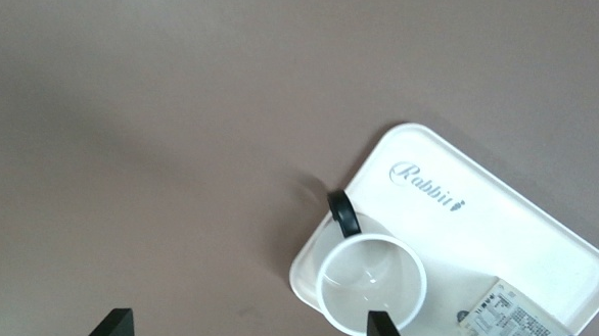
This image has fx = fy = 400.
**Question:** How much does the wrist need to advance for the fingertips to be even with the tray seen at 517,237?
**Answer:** The tray seen at 517,237: 25.7 cm.

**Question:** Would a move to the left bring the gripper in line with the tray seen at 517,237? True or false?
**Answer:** False.

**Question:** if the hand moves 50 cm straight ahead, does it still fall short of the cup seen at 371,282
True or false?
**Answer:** False.

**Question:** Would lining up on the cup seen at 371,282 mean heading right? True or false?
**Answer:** True.

